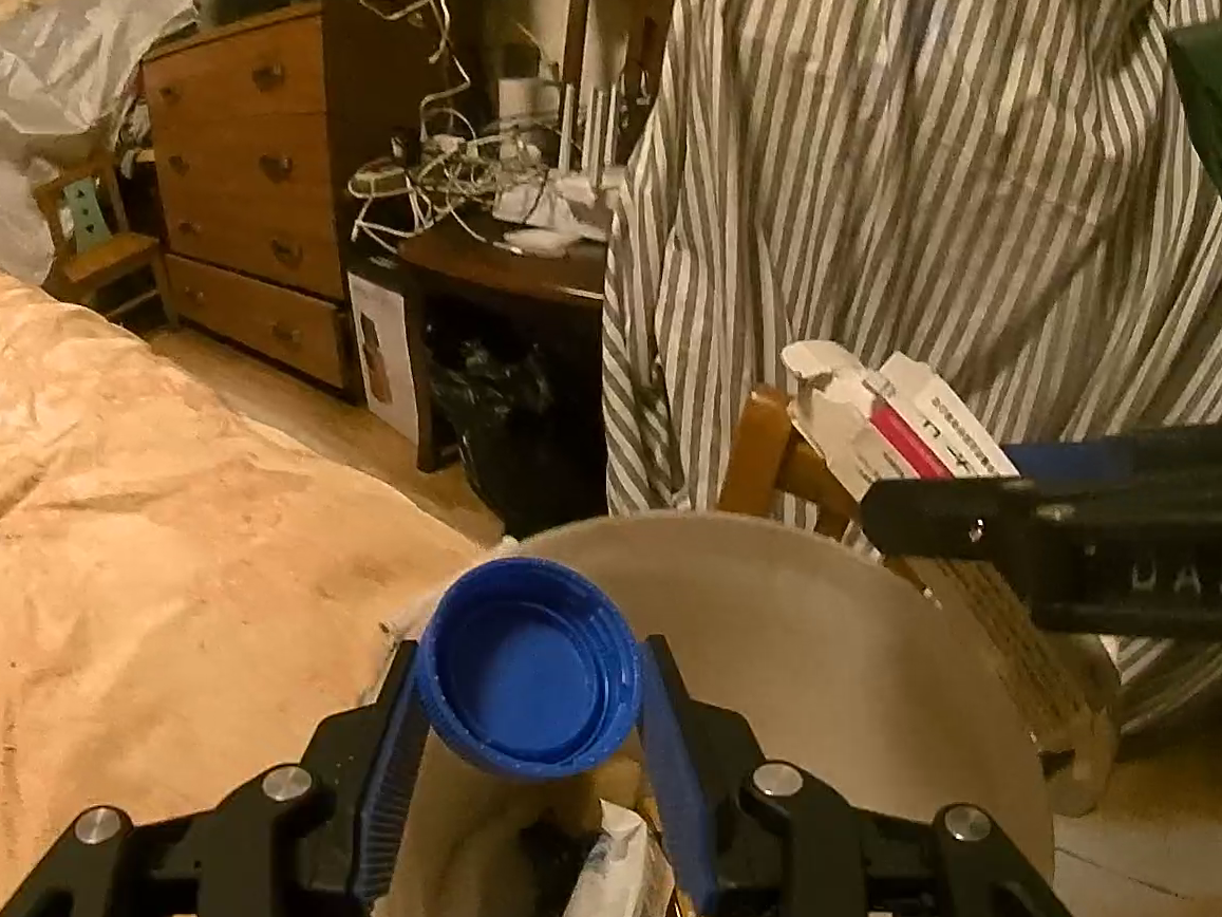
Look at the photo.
How much distance separates the camera from the white bucket? [millimeters] -> 269 mm.
The blue cap: how wide? [millimeters] -> 40 mm.
